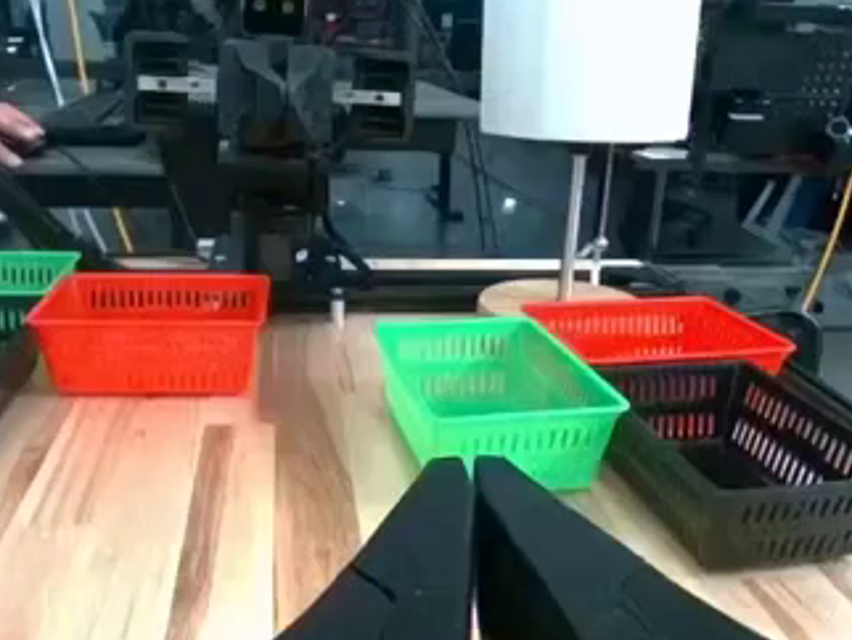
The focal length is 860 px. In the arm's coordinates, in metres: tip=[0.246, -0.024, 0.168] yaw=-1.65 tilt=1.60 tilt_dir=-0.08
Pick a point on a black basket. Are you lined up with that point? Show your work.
Black basket: pixel (744, 498)
Going straight down, the gripper lands: below the picture
Gap right in the picture ≈ 0.161 m
Gap up in the picture ≈ 0.254 m
Picture right, in the arm's axes = (cos(yaw), sin(yaw)) = (cos(-1.65), sin(-1.65)) = (-0.079, -0.997)
Picture up, in the arm's axes = (-sin(yaw), cos(yaw)) = (0.997, -0.079)
Move = gap right * picture right + gap up * picture up = 0.161 * (-0.079, -0.997) + 0.254 * (0.997, -0.079) = (0.241, -0.181) m
Target = tip + move = (0.246, -0.024) + (0.241, -0.181) = (0.487, -0.205) m
Length of the move = sqrt(0.241^2 + (-0.181)^2) = 0.301 m
Lined up (within 0.02 m)? 0.301 >= 0.02, so no
